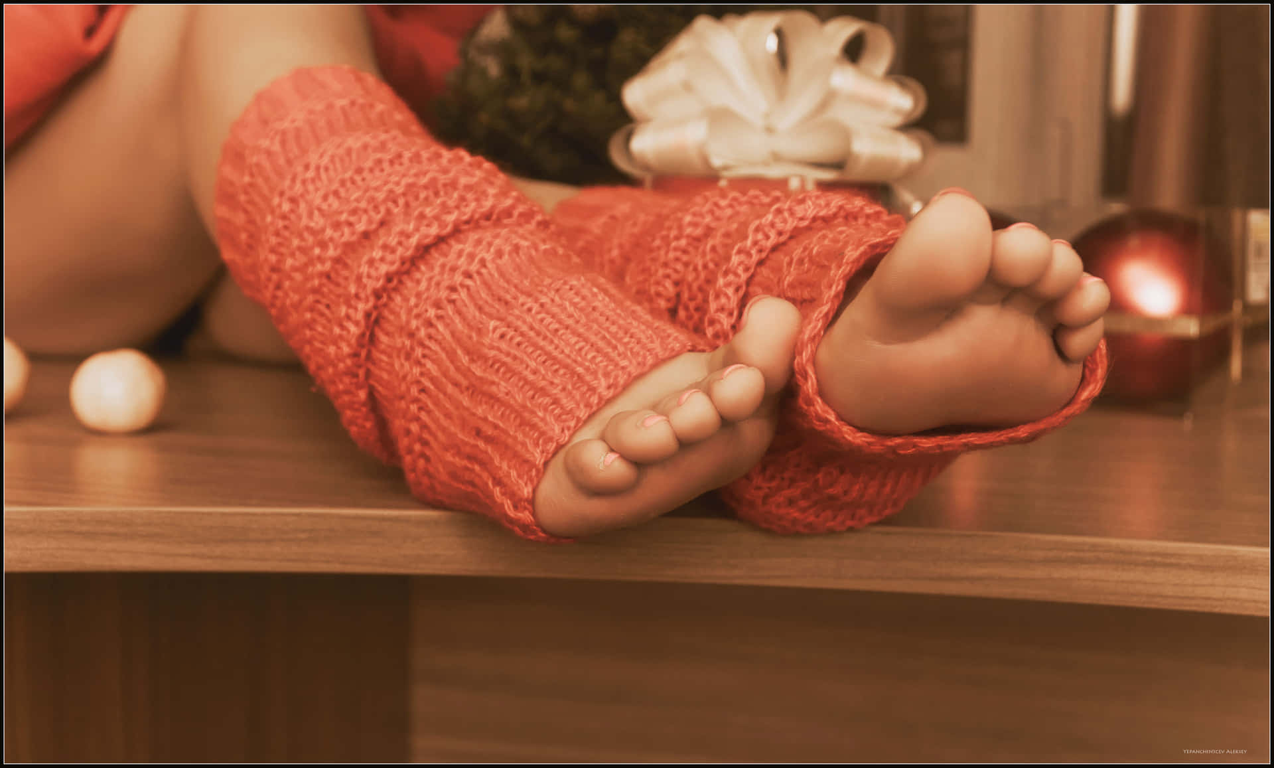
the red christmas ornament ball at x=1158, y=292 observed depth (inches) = 29.9
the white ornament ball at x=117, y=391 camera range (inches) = 26.1
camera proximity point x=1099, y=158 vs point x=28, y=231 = point x=28, y=231
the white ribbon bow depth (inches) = 28.3
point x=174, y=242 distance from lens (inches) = 29.6
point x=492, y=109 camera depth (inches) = 31.7
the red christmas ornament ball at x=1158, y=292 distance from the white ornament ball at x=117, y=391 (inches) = 16.9
